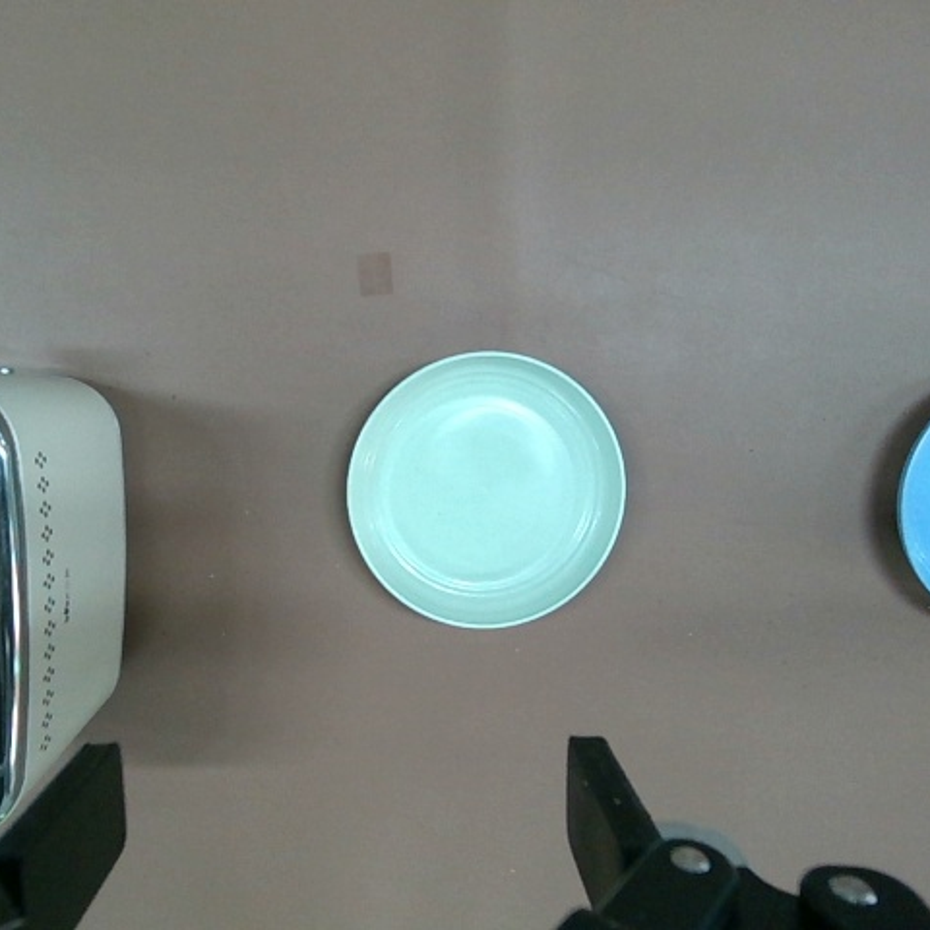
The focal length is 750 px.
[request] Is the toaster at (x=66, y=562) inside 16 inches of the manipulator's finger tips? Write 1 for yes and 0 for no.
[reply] 1
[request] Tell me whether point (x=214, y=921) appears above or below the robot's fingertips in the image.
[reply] below
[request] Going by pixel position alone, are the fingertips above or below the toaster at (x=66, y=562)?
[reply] below
